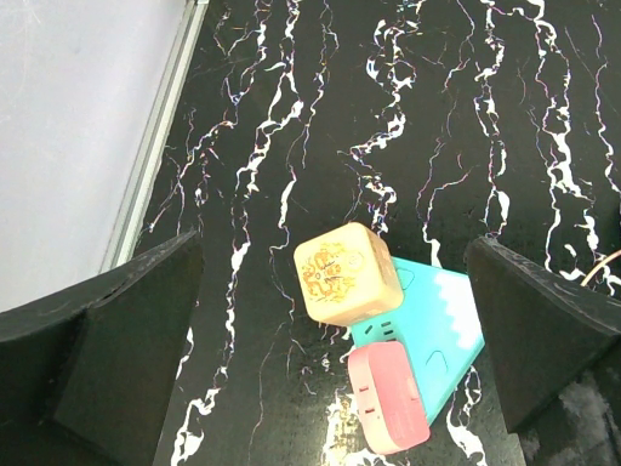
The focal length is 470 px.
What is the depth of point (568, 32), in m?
0.468
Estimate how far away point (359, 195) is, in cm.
43.9
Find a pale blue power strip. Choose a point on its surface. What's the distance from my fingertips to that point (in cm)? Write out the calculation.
Where the fingertips would meet: at (335, 245), depth ≈ 14.9 cm
Pale blue power strip: at (434, 322), depth ≈ 34.1 cm
Forward = object depth - fingertip depth = 34.1 - 14.9 = 19.2 cm
Right of the fingertips ≈ 6.9 cm
Down from the fingertips ≈ 8.0 cm
Total distance = sqrt(forward^2 + right^2 + down^2) = sqrt(19.2^2 + 6.9^2 + 8.0^2) = 21.9 cm
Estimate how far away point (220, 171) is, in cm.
47.9
